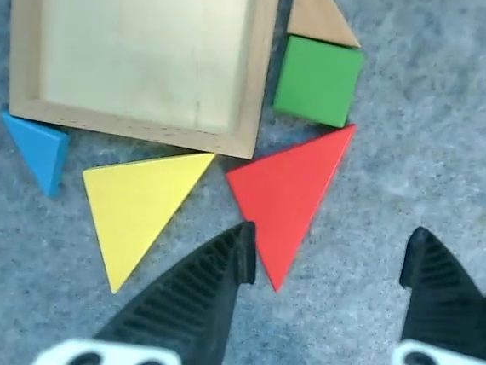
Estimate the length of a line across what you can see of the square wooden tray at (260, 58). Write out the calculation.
Real size: about 12.2 cm
Edge pixels: (10, 50), (269, 57)
Apparent size = sqrt((269 - 10)^2 + (57 - 50)^2) = 259 px
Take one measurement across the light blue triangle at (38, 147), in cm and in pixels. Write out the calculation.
Real size: about 2.4 cm
Edge pixels: (23, 156), (65, 133)
Apparent size = sqrt((65 - 23)^2 + (156 - 133)^2) = 48 px
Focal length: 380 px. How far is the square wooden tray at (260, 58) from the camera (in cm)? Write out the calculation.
Depth = focal length * real size / apparent size = 380 * 12.2 / 259 = 17.9 cm
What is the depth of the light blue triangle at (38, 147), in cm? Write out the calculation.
Depth = focal length * real size / apparent size = 380 * 2.4 / 48 = 19.0 cm
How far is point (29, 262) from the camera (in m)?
0.211
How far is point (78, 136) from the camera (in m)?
0.198
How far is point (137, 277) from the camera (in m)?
0.211
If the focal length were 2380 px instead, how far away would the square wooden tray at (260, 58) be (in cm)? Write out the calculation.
Depth = focal length * real size / apparent size = 2380 * 12.2 / 259 = 112.1 cm
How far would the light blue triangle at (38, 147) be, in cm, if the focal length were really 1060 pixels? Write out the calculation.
Depth = focal length * real size / apparent size = 1060 * 2.4 / 48 = 53.0 cm
